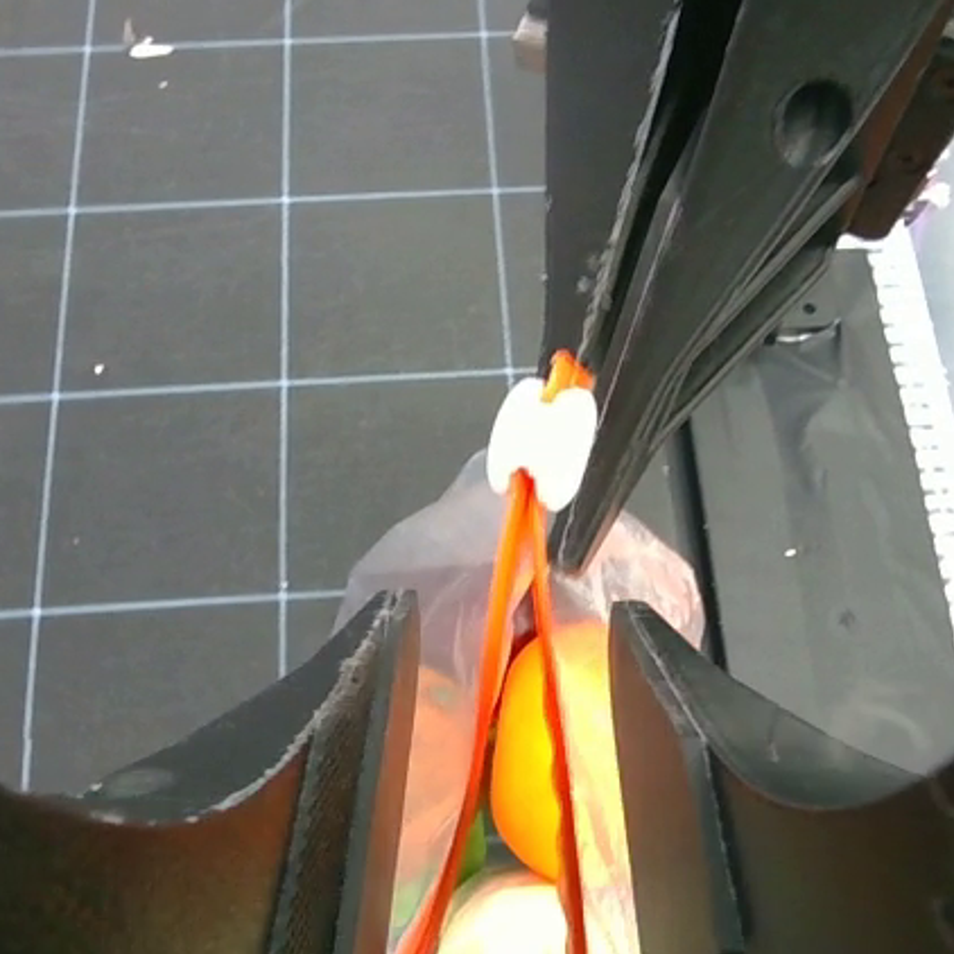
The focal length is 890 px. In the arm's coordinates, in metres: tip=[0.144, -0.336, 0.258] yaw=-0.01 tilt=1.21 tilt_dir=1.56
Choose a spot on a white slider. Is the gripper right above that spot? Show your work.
White slider: pixel (541, 435)
Where the gripper would land: (517, 697)
Gap right in the picture ≈ 0.005 m
Gap up in the picture ≈ 0.020 m
Picture right, in the arm's axes = (cos(yaw), sin(yaw)) = (cos(-0.01), sin(-0.01)) = (1.000, -0.010)
Picture up, in the arm's axes = (-sin(yaw), cos(yaw)) = (0.010, 1.000)
Move = gap right · picture right + gap up · picture up = 0.005 · (1.000, -0.010) + 0.020 · (0.010, 1.000) = (0.005, 0.020) m
New position = tip + move = (0.144, -0.336) + (0.005, 0.020) = (0.149, -0.316) m
Distance to move = √(0.005² + 0.020²) = 0.021 m
Lined up (within 0.02 m)? 0.021 ≥ 0.02, so no
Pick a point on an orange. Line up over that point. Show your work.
Orange: pixel (521, 778)
Where the gripper would land: (517, 697)
Gap right in the picture ≈ 0.001 m
Gap up in the picture ≈ -0.022 m
Picture right, in the arm's axes = (cos(yaw), sin(yaw)) = (cos(-0.01), sin(-0.01)) = (1.000, -0.010)
Picture up, in the arm's axes = (-sin(yaw), cos(yaw)) = (0.010, 1.000)
Move = gap right · picture right + gap up · picture up = 0.001 · (1.000, -0.010) + (-0.022) · (0.010, 1.000) = (0.001, -0.022) m
New position = tip + move = (0.144, -0.336) + (0.001, -0.022) = (0.145, -0.358) m
Distance to move = √(0.001² + (-0.022)²) = 0.022 m
Already lined up (within 0.02 m)? 0.022 ≥ 0.02, so no
